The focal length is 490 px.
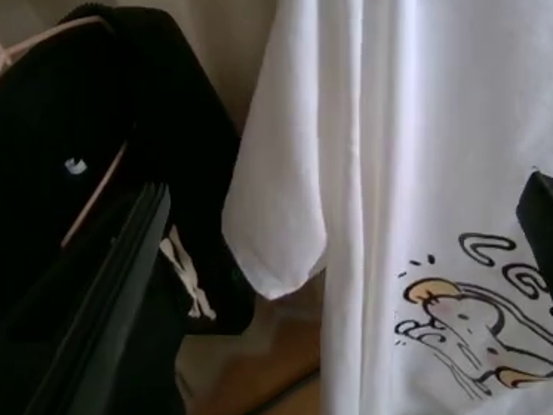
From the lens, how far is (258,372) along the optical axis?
131.1 cm

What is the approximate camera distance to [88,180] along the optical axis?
0.43m

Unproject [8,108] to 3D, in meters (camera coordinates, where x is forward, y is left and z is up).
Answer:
(0.345, 0.185, 0.068)

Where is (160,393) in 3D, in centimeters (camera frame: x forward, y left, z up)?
(53.6, 12.7, -20.7)

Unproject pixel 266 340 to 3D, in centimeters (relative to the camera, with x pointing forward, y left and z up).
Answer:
(136.4, 2.6, -37.9)

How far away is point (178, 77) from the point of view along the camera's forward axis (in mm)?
480

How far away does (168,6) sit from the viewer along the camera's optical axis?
602mm

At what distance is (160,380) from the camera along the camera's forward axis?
20.93 inches

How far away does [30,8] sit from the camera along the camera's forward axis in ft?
1.75

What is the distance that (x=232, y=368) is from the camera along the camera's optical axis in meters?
1.33

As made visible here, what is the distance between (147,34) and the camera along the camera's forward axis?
0.44m

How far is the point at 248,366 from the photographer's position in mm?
1325
